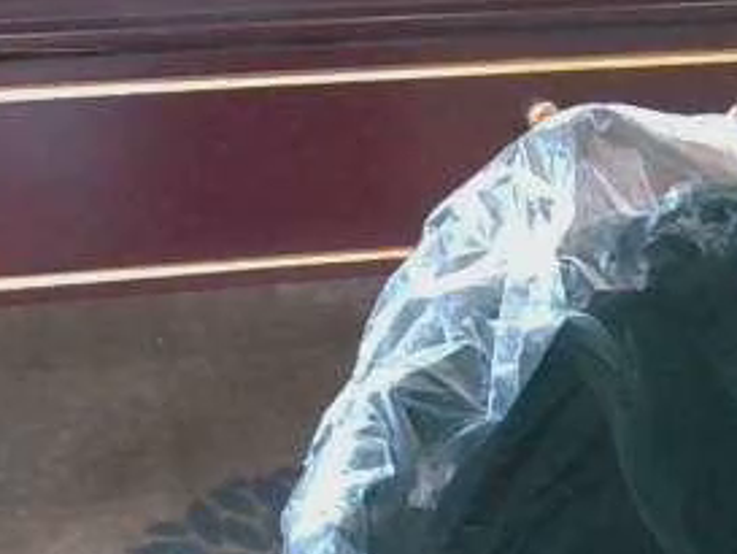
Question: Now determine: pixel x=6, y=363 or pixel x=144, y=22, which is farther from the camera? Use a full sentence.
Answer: Checking pixel x=6, y=363 against pixel x=144, y=22, the farther from the camera turns out to be pixel x=6, y=363.

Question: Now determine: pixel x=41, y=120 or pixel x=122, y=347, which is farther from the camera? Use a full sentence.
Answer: Checking pixel x=41, y=120 against pixel x=122, y=347, the farther from the camera turns out to be pixel x=122, y=347.

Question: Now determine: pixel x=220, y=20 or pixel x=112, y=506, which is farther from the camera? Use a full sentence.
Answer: Checking pixel x=220, y=20 against pixel x=112, y=506, the farther from the camera turns out to be pixel x=112, y=506.

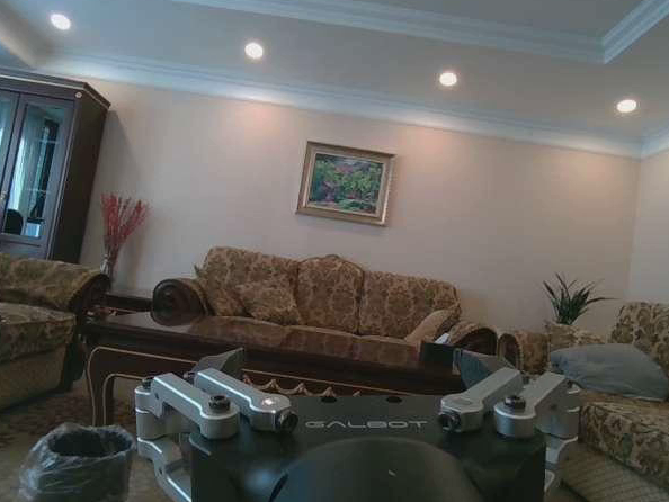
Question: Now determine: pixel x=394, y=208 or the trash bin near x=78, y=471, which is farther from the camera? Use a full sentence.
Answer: Checking pixel x=394, y=208 against the trash bin near x=78, y=471, the farther from the camera turns out to be pixel x=394, y=208.

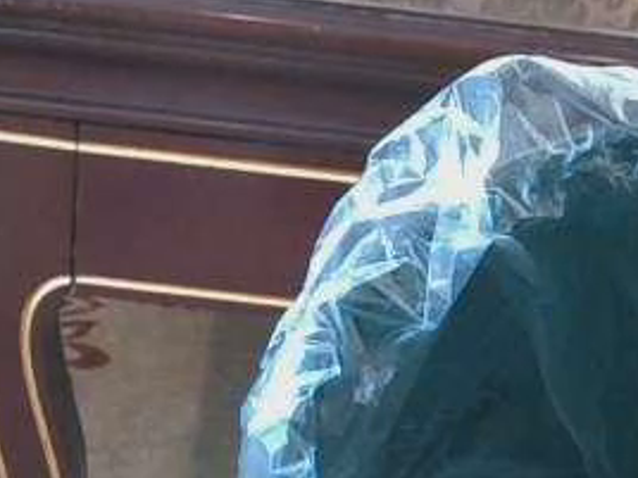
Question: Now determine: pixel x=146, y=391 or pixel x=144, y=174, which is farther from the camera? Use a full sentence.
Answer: Checking pixel x=146, y=391 against pixel x=144, y=174, the farther from the camera turns out to be pixel x=146, y=391.

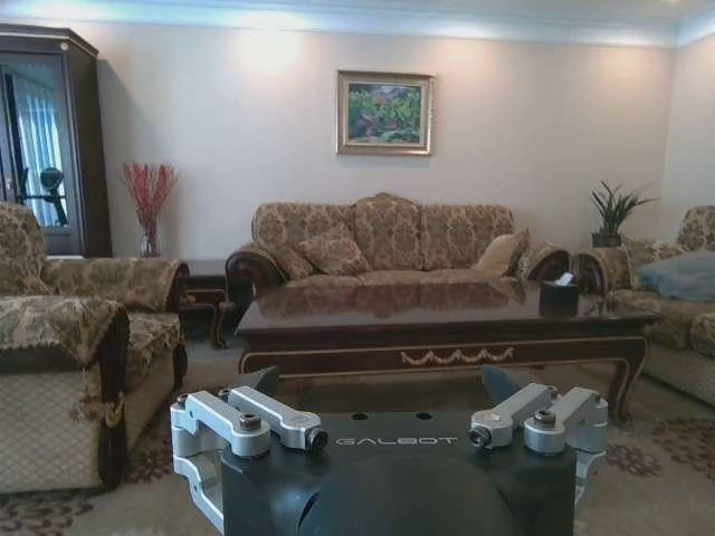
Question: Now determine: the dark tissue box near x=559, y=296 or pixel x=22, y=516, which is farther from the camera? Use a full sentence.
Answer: Checking the dark tissue box near x=559, y=296 against pixel x=22, y=516, the farther from the camera turns out to be the dark tissue box near x=559, y=296.

